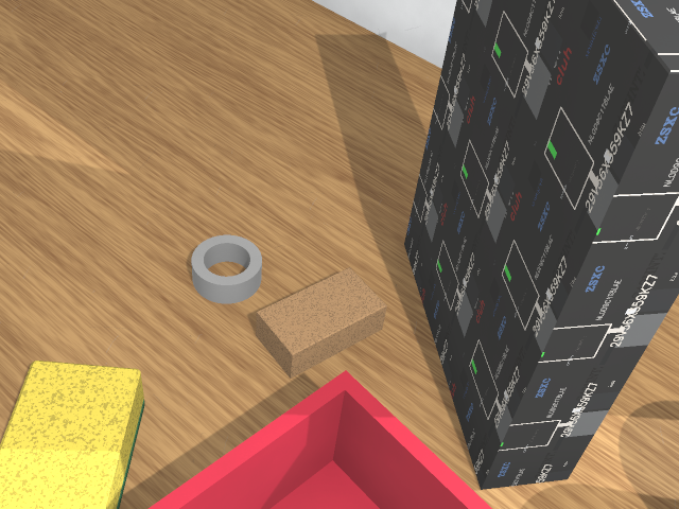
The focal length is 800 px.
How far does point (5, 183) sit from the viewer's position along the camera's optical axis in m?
0.612

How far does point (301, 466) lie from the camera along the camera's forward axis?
0.441 metres

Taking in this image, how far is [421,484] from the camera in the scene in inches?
15.85

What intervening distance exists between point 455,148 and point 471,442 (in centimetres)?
17.6

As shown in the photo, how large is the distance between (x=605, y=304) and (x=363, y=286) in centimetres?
20.9

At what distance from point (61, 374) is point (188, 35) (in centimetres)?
43.0

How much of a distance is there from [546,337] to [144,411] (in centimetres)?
24.9

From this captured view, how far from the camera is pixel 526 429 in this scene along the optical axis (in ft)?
1.397

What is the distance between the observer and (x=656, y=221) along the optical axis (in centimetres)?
31.9

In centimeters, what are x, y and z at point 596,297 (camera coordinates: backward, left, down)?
(-35.0, -11.3, 1.9)

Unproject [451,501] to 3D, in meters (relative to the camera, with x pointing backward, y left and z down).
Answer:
(-0.388, -0.054, 0.120)

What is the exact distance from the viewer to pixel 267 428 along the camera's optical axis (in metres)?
0.399

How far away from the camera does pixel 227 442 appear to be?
47.6 cm

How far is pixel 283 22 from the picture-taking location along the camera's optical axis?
816 mm

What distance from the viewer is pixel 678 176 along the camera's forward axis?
30.2 centimetres

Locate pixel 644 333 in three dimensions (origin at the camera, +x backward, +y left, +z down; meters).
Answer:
(-0.377, -0.144, 0.037)
